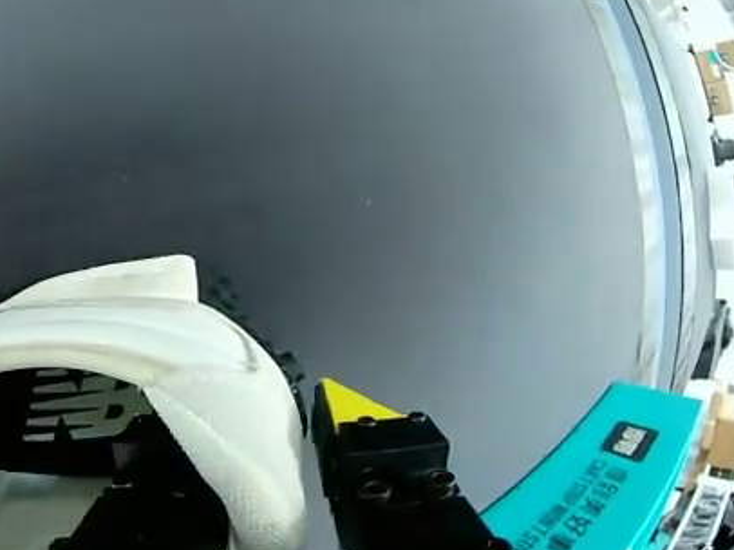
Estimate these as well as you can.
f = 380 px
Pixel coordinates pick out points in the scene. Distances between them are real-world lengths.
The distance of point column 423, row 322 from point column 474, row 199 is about 8.4 cm.
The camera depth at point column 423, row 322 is 21.9 cm.
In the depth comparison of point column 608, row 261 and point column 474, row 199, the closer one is point column 474, row 199.
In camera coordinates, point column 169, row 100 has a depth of 13.8 cm.
